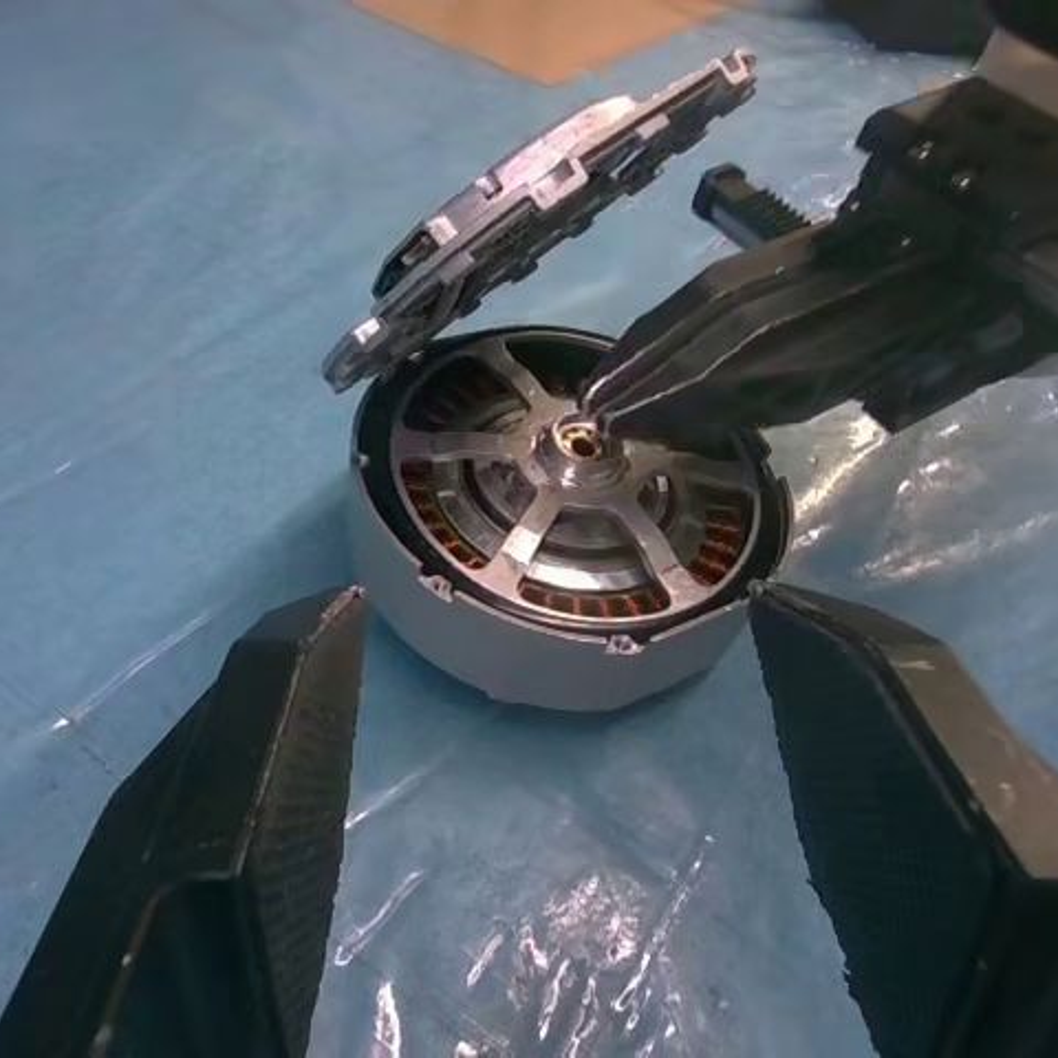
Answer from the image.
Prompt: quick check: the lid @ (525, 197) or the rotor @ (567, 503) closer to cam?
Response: The lid

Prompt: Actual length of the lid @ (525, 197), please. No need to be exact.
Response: Roughly 8 cm

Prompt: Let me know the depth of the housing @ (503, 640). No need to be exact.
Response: Roughly 16 cm

